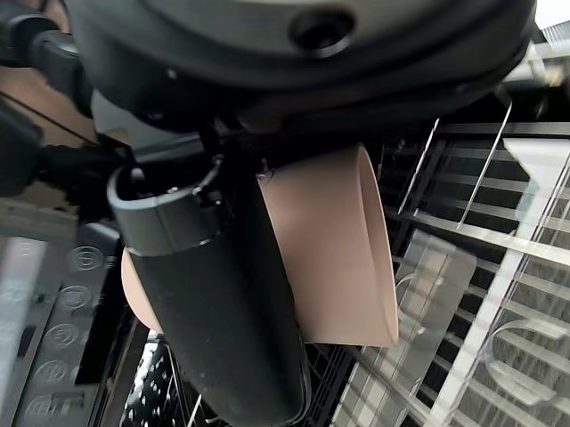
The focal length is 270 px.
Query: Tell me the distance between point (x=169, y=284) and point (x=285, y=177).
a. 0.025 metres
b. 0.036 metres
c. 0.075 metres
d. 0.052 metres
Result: d. 0.052 metres
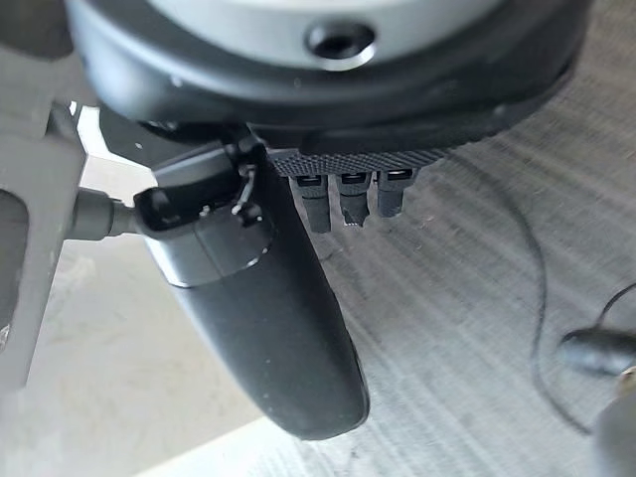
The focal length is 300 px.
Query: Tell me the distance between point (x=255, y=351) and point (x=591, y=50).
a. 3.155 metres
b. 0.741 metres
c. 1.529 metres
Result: b. 0.741 metres
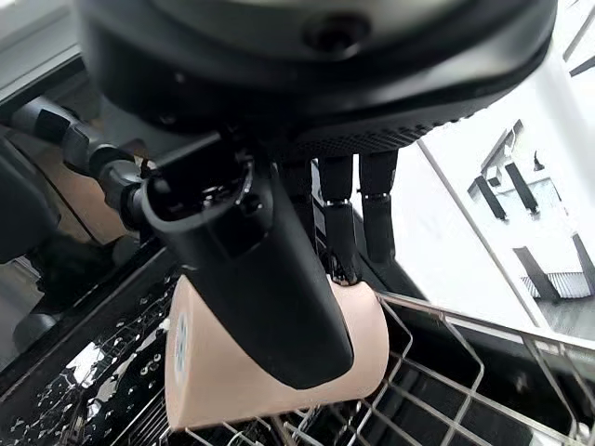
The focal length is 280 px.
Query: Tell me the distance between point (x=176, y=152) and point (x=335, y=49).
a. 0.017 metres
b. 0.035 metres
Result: b. 0.035 metres
